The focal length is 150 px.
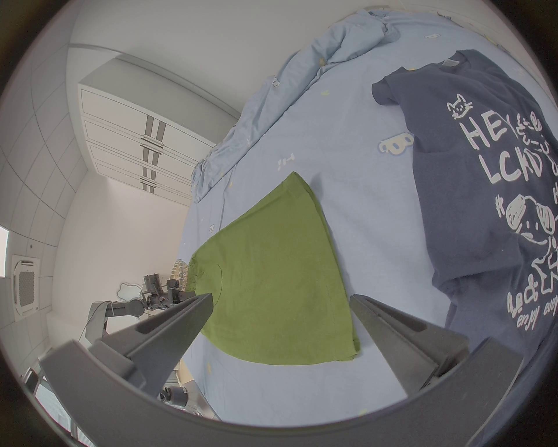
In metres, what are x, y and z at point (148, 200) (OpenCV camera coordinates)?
(-2.293, -0.402, 2.116)

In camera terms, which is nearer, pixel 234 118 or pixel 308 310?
pixel 308 310

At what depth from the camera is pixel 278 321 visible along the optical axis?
194mm

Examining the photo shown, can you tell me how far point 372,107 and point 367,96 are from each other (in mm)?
43

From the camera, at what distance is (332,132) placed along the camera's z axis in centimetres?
24.8

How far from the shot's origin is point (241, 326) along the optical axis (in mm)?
237

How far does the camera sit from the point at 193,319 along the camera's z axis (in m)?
0.067

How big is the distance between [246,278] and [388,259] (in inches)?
9.44

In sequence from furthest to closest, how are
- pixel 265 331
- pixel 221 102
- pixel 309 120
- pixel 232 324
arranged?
pixel 221 102 → pixel 309 120 → pixel 232 324 → pixel 265 331

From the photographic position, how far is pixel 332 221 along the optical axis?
0.200 meters

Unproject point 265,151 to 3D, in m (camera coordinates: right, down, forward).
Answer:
(-0.040, -0.220, 0.431)

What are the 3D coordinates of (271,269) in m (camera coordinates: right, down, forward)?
(-0.012, 0.075, 0.244)

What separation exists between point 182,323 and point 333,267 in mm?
162

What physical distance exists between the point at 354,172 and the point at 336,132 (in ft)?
0.339

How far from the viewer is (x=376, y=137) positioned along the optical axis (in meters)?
0.178

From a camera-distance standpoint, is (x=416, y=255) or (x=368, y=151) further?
(x=368, y=151)

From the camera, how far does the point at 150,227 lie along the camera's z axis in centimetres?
250.7

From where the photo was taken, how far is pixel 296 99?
0.410 m

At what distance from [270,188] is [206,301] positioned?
289mm

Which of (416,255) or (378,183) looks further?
(378,183)

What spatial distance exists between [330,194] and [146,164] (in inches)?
80.49

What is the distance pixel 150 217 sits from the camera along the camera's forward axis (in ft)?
7.920

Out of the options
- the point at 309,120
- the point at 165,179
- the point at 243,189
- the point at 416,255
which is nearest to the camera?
the point at 416,255
